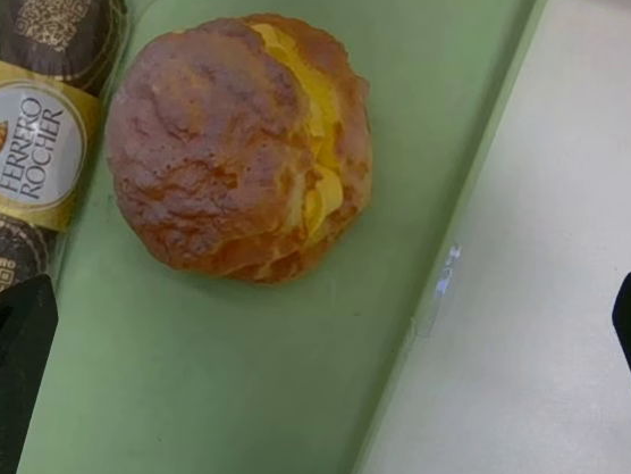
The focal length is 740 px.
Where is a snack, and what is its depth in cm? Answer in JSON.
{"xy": [241, 147], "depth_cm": 18.3}
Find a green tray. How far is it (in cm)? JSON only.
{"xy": [215, 389], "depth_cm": 23.8}
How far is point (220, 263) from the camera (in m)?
0.199
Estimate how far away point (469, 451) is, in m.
0.227
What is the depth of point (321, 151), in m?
0.199
